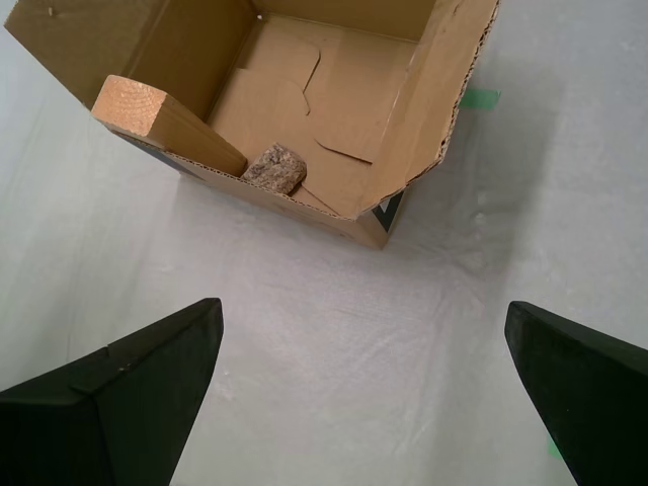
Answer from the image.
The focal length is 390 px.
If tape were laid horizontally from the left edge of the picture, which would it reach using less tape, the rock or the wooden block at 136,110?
The wooden block.
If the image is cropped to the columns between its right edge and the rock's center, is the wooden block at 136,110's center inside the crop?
No.
